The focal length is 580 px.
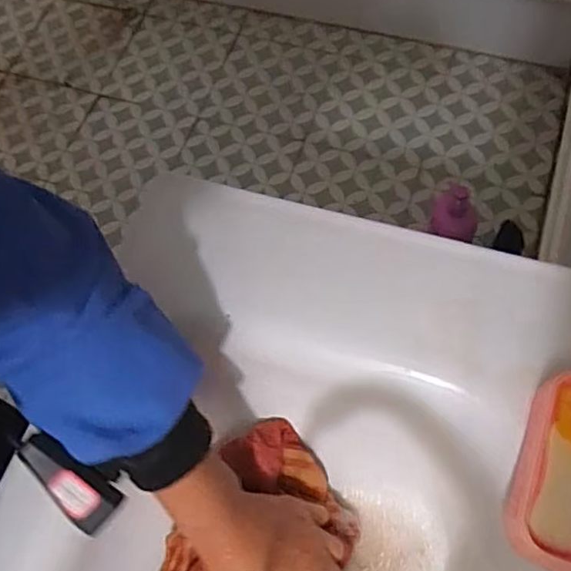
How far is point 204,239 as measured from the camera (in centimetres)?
49.9

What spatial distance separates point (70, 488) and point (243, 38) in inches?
55.61

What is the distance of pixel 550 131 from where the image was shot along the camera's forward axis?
1.394 metres

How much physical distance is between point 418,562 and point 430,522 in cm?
3.3

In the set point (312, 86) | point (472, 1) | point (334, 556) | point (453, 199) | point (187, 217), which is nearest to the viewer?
point (334, 556)

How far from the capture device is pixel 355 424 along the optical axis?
487 mm

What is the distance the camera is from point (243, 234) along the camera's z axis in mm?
497

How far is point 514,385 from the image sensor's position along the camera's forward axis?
1.406 feet

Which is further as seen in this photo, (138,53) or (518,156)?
(138,53)

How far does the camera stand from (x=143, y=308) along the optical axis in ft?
1.185

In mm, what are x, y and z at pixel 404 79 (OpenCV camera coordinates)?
(308, -534, 1484)

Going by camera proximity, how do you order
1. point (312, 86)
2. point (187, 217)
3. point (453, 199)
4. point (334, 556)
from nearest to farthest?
point (334, 556), point (187, 217), point (453, 199), point (312, 86)

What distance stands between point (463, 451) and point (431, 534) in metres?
0.089

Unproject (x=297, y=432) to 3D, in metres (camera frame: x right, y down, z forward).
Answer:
(0.011, 0.126, 0.508)

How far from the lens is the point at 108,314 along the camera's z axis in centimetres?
32.9

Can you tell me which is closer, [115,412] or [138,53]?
[115,412]

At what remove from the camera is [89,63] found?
4.975 feet

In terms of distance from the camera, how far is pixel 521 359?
428 millimetres

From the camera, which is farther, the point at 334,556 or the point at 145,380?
the point at 334,556

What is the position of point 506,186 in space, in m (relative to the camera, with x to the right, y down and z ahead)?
(0.526, -0.237, 1.368)

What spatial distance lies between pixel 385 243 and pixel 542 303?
125 mm

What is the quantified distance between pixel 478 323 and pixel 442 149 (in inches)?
41.45

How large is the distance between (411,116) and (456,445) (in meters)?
1.147
